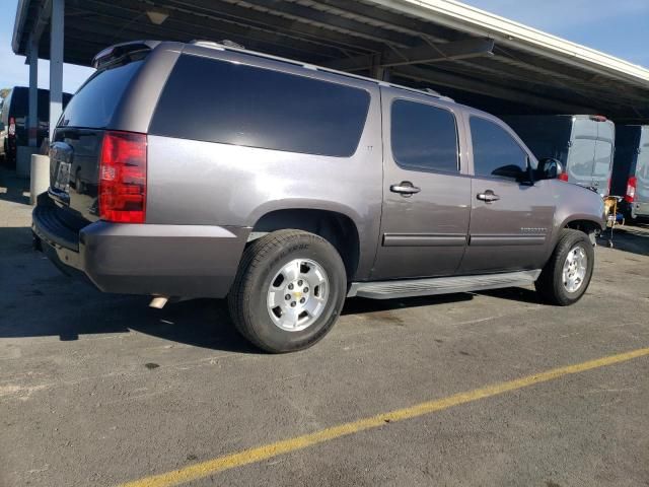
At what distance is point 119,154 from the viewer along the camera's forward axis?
3.25m

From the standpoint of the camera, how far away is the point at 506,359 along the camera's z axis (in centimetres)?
422

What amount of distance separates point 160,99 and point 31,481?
2.10 metres

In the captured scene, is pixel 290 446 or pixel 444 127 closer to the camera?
pixel 290 446

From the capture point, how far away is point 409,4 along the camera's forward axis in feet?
33.4

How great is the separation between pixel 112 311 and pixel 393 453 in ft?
9.29

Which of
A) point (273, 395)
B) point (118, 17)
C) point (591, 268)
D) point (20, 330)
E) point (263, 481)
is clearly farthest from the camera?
point (118, 17)

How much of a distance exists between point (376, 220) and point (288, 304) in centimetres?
92

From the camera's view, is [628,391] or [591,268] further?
[591,268]

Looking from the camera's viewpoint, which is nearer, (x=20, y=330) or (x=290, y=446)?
(x=290, y=446)

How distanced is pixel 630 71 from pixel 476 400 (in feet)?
44.9

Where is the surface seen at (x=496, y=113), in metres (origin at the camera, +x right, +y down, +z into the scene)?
(7.08, -5.37, 23.67)

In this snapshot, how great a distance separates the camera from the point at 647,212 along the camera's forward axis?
14.3 m

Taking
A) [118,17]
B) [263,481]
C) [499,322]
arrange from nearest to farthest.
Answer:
[263,481] → [499,322] → [118,17]

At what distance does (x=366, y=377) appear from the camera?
12.1ft

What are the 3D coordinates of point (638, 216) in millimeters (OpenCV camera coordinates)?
(7813, -669, 14312)

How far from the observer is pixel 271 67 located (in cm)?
386

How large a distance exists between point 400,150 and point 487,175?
1.09 metres

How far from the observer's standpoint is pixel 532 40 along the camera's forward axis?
11836mm

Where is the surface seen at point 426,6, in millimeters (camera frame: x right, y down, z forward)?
(1822, -4234, 10281)

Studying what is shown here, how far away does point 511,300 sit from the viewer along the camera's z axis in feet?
20.1

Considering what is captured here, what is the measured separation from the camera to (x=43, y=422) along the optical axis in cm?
287

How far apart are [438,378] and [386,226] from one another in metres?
1.20
